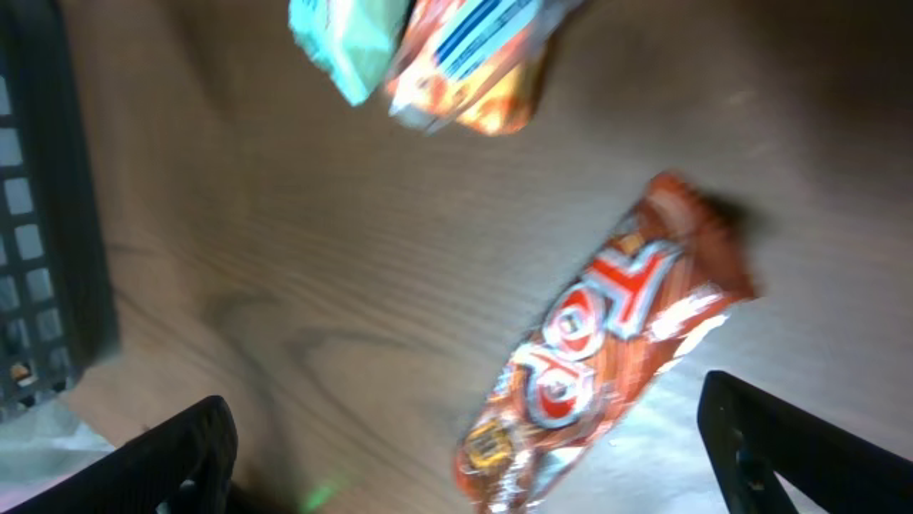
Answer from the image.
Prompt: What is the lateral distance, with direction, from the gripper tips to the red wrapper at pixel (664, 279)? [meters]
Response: Around 0.066 metres to the right.

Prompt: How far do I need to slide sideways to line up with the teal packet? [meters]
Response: For the teal packet: 0.039 metres to the left.

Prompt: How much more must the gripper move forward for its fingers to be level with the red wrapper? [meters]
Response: About 0.058 metres.

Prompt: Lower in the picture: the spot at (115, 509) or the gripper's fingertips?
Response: In the picture, the spot at (115, 509) appears lower than the gripper's fingertips.

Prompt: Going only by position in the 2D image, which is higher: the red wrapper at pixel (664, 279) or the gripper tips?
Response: In the 2D image, the red wrapper at pixel (664, 279) appears higher than the gripper tips.

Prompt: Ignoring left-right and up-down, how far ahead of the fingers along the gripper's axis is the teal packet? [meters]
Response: Roughly 0.113 metres ahead of the tips.

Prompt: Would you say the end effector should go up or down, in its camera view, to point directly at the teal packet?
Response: In the picture, up.

